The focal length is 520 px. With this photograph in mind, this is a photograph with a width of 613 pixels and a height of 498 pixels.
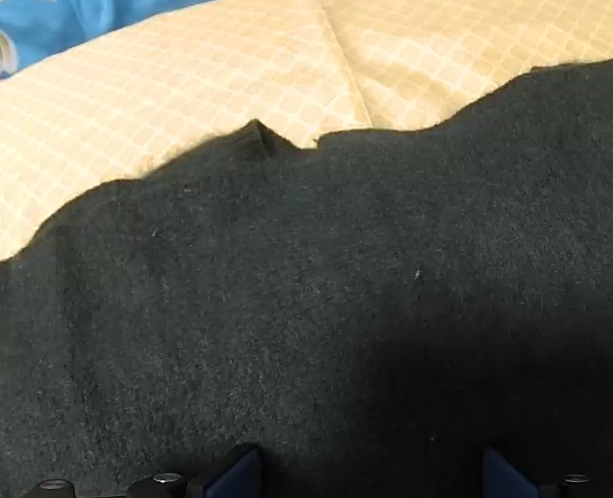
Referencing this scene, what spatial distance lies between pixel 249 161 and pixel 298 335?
0.080 meters

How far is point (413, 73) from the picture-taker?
247 mm

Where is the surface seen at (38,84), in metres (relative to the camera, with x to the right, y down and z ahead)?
(-0.180, -0.115, 0.302)

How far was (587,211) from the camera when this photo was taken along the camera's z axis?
182 millimetres

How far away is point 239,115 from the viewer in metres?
0.248

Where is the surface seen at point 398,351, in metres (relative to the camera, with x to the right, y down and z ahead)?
(0.030, 0.033, 0.164)

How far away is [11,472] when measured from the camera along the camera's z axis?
16.0 cm

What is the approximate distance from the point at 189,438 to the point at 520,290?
0.124 meters

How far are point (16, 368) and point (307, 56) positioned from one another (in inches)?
7.97

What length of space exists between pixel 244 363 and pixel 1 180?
19.7 cm

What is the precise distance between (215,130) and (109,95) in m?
0.083

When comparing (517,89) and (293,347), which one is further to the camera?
(517,89)

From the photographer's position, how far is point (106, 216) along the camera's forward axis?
0.217 metres

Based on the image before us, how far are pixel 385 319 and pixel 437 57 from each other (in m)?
0.152

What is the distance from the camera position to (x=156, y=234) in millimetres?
208

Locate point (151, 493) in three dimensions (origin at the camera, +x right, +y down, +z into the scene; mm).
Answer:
(-33, 47, 93)

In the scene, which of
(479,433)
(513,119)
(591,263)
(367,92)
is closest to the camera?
(479,433)

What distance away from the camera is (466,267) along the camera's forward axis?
0.175 metres

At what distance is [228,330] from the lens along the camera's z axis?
0.184 metres

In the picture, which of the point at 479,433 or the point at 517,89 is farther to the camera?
the point at 517,89

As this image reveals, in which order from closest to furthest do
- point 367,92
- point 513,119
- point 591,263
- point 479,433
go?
point 479,433 → point 591,263 → point 513,119 → point 367,92

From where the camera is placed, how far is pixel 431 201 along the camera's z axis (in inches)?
7.53

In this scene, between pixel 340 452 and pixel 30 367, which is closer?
pixel 340 452
